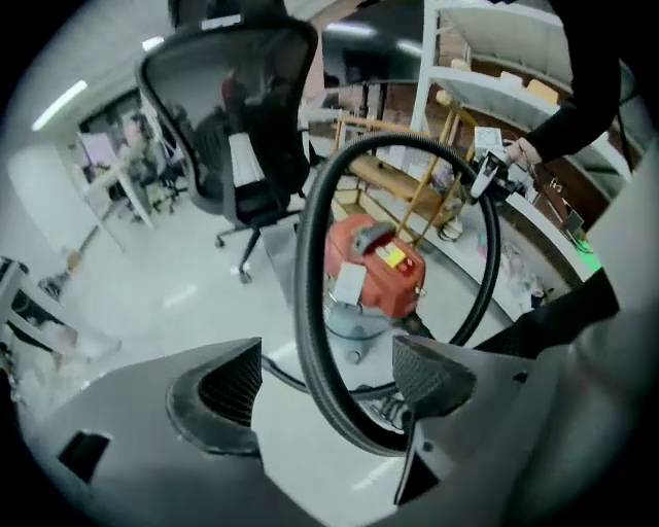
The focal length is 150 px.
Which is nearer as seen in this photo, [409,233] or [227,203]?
[227,203]

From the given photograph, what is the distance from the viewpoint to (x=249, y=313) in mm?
675

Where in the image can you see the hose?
(309, 309)

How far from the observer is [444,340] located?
2.023ft

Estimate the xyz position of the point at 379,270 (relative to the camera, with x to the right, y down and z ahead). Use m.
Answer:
(0.108, 0.018, 0.329)

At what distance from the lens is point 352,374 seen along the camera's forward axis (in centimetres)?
53.4

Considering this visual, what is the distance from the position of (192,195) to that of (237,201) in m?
0.188

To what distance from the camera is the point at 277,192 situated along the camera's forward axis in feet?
1.732

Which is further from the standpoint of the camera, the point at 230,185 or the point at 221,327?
the point at 221,327

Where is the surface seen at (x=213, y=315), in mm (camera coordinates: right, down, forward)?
(-576, 267, 646)

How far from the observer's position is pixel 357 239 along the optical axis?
0.342 m

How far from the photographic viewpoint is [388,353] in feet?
1.922

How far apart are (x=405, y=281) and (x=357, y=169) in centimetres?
65.4

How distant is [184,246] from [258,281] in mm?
791

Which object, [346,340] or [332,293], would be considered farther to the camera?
[346,340]

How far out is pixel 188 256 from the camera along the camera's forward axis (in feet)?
2.895

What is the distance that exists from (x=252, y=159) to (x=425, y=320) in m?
1.001

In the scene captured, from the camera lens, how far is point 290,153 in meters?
0.524
